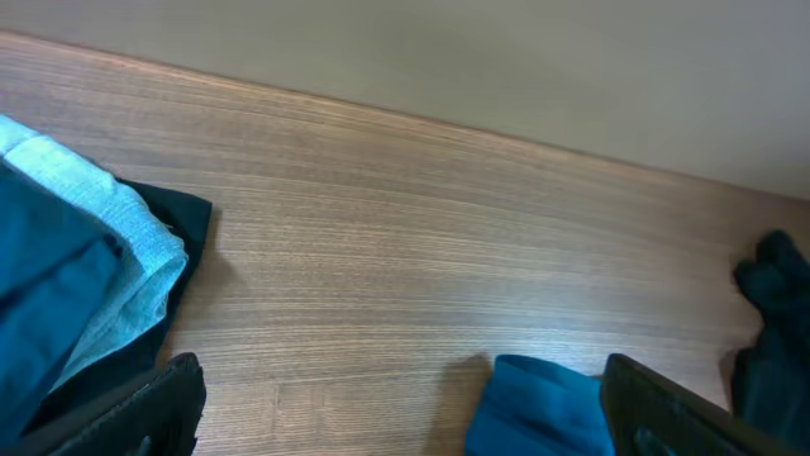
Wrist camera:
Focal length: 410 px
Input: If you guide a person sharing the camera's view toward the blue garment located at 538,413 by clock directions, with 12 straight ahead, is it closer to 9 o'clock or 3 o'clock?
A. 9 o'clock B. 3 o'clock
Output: B
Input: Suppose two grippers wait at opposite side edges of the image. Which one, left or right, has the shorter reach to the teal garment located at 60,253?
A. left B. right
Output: A
